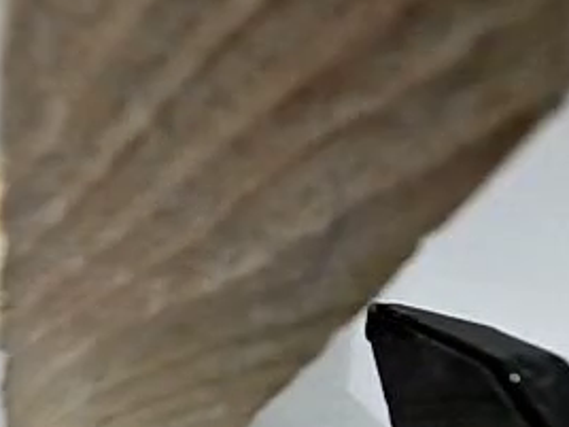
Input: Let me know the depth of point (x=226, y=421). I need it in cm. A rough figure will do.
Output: 8cm
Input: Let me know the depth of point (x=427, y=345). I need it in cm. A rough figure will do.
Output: 8cm
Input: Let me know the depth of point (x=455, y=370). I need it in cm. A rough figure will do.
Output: 8cm
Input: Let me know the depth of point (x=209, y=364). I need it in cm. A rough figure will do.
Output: 8cm
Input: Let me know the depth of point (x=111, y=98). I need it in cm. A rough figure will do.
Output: 6cm
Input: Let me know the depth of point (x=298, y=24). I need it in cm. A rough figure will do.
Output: 6cm
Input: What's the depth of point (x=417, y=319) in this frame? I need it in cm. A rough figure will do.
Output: 9cm
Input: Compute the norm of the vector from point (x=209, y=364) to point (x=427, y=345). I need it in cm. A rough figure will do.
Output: 3cm
